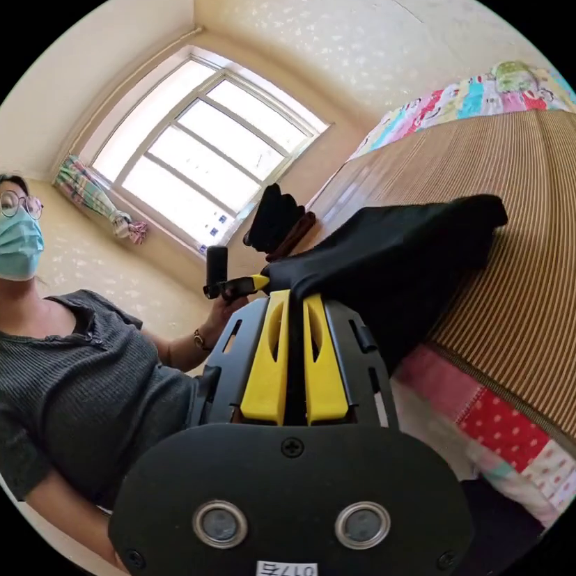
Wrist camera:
Q: What is the Euclidean distance between the point at column 170, row 189 and the point at column 160, row 255? Report lengths in meters.
A: 0.66 meters
Q: The point at column 160, row 255 is how far from the camera? Report lengths in meters.
A: 1.59 meters
Q: Straight-line distance, the point at column 283, row 132 to the point at column 162, row 233? Report lengths in meters.
A: 1.57 meters
Q: Estimate the camera's range to the point at column 283, row 132. Report lengths in meters.
A: 1.66 meters
Q: camera to the point at column 162, row 233 distance pls
Report lengths in meters.
A: 1.55 meters
Q: How far back from the lens is the point at column 336, row 131? Report lengths in meters.
A: 1.53 meters
Q: how far away is the point at column 250, row 142 from the camera in this shot
Report lengths in meters.
A: 1.63 meters
Q: Camera-to-point at column 151, row 198 range? Report lengths in meters.
A: 1.54 meters
